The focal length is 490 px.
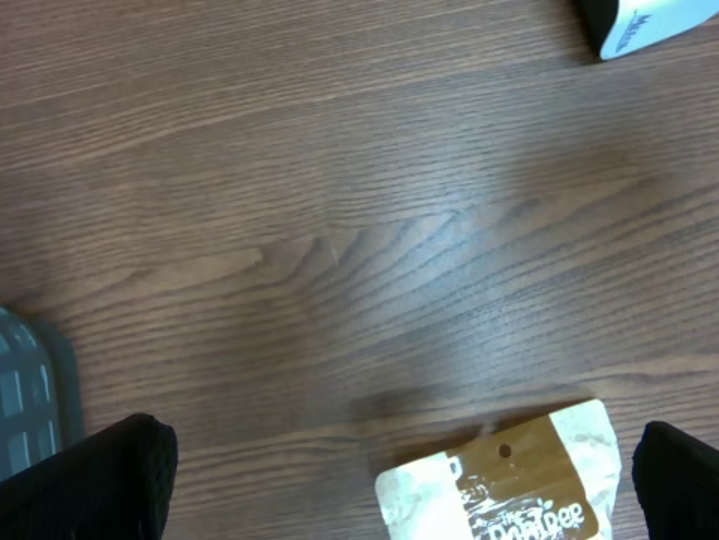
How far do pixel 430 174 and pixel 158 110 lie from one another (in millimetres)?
188

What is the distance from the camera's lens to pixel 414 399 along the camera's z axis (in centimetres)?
31.6

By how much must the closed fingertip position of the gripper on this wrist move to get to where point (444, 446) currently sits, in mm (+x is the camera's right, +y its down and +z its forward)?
(48, 81, 218)

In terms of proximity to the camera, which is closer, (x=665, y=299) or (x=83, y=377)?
(x=665, y=299)

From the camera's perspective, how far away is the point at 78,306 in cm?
33.6

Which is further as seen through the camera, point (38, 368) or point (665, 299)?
point (665, 299)

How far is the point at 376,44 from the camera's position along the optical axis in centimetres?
32.7

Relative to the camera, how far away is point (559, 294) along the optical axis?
0.311 metres

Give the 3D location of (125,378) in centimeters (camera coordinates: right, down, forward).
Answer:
(-15.3, 7.1, 33.1)

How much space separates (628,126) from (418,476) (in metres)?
0.261

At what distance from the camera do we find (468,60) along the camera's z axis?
321mm

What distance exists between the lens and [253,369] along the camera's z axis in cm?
32.5

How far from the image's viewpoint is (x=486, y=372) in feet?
1.026

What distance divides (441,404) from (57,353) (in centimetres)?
25.4

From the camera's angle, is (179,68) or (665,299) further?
(179,68)

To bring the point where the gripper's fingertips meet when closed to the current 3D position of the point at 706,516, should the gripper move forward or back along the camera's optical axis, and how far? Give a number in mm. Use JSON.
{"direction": "back", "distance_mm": 24}

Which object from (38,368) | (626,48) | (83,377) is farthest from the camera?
(83,377)

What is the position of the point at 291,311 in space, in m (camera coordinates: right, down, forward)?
(-0.044, 0.027, 0.324)

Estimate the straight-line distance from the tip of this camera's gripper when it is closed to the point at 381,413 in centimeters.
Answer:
23.0

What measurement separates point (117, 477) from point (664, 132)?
356 millimetres

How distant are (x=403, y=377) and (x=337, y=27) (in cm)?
23.7

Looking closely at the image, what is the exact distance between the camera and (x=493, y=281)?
1.032 feet

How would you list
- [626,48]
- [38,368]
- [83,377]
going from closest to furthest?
[38,368] → [626,48] → [83,377]

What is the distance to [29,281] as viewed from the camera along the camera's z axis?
0.339 meters

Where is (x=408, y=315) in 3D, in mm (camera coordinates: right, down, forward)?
(33, 30, 318)

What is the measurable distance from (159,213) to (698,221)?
35.9 centimetres

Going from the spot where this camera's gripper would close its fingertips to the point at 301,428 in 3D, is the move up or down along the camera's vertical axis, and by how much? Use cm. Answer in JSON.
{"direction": "down", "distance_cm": 6.9}
